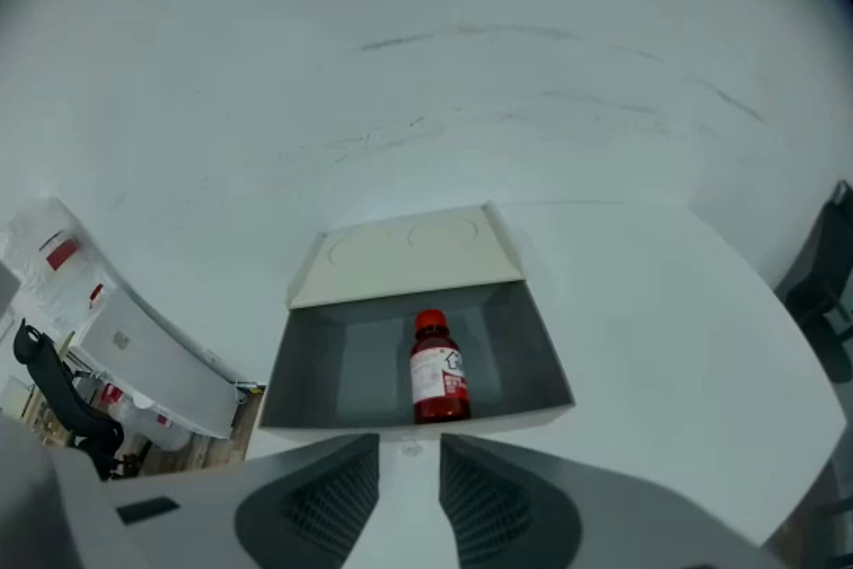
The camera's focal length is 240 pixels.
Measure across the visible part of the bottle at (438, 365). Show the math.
Actual size ≈ 4.0 cm
Edge pixels: (411, 368), (462, 363)
Size in the image = sqrt((462 - 411)^2 + (368 - 363)^2) = 51 px
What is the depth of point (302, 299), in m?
0.215
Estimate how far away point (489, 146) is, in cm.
31.8
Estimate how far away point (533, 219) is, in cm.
35.0
